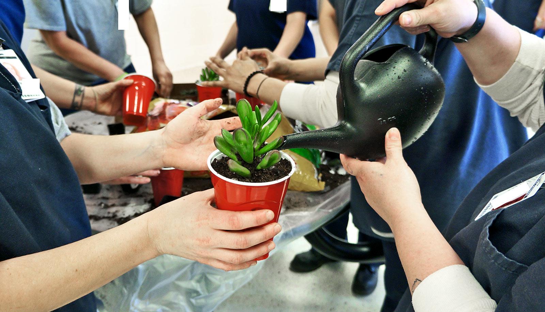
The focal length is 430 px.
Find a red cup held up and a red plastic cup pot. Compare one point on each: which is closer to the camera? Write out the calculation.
Red cup held up: pixel (137, 99), depth ~ 93.4 cm
Red plastic cup pot: pixel (249, 192), depth ~ 52.2 cm
Compare the depths: 52.2 < 93.4
Answer: red plastic cup pot
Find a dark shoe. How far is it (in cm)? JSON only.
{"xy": [308, 261], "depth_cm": 134.3}
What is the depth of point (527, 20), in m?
0.988
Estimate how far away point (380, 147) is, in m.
0.617
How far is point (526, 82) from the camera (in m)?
0.697
